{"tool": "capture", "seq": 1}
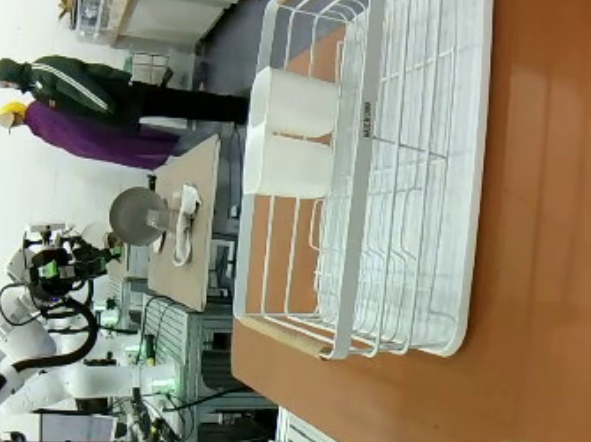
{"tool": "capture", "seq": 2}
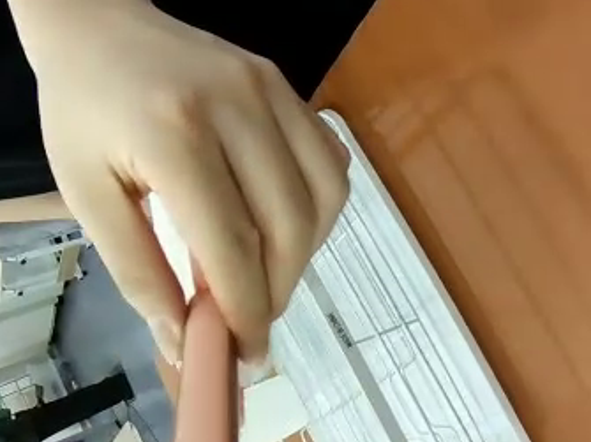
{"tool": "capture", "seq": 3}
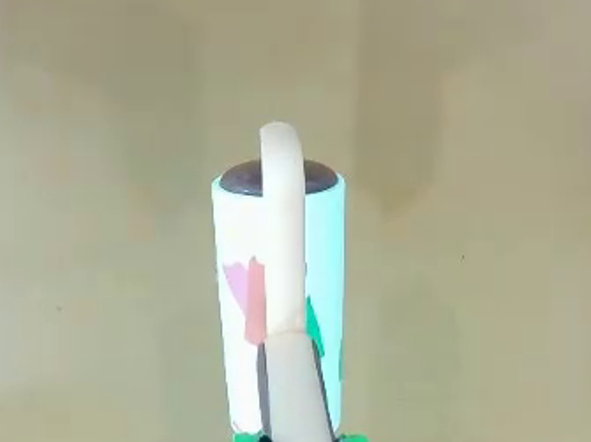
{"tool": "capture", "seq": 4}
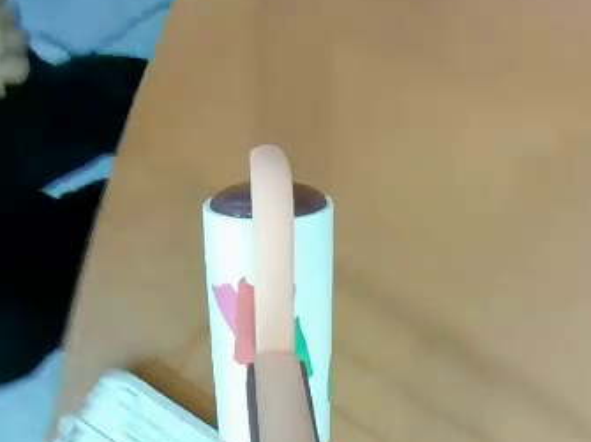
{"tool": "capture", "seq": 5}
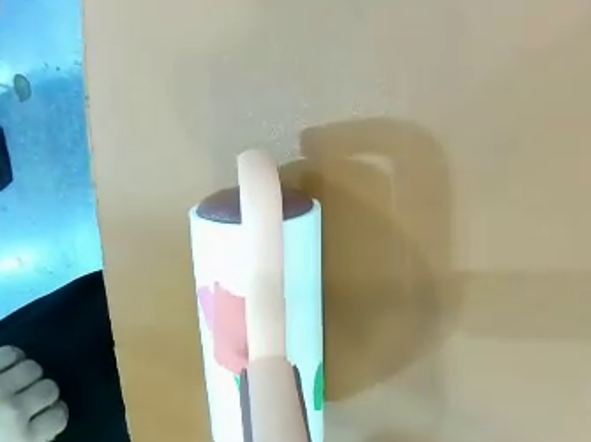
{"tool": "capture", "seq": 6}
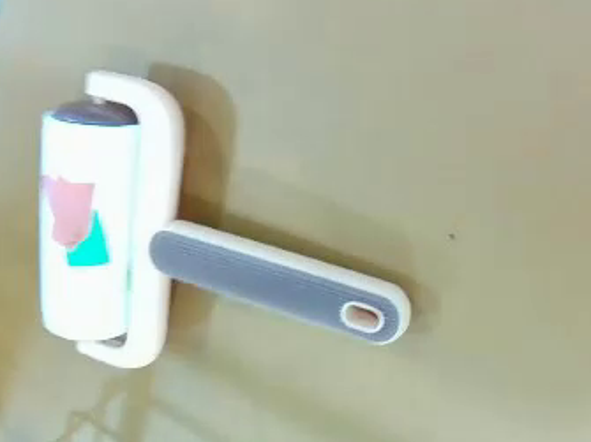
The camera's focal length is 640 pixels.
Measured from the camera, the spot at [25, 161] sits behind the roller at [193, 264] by 0.10 meters.
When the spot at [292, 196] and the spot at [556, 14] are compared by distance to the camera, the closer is the spot at [556, 14].
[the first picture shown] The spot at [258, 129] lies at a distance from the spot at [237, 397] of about 1.63 meters.
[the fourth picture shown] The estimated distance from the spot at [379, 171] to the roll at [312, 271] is 0.18 meters.
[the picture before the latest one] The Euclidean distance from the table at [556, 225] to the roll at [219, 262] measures 0.11 meters.
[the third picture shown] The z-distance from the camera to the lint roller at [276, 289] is 0.19 meters.
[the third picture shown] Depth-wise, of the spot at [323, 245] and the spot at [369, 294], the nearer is the spot at [323, 245].
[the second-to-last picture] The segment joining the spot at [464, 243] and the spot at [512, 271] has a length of 0.02 meters.
